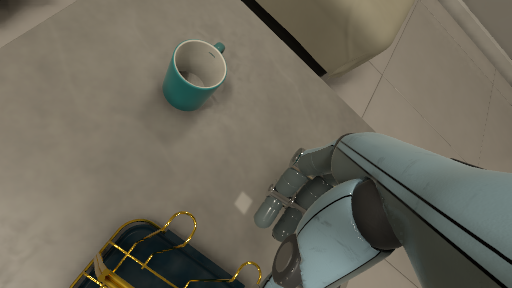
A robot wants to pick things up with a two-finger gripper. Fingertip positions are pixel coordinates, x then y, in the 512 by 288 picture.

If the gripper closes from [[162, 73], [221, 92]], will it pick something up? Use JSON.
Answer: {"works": true}

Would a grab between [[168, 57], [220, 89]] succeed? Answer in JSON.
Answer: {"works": true}

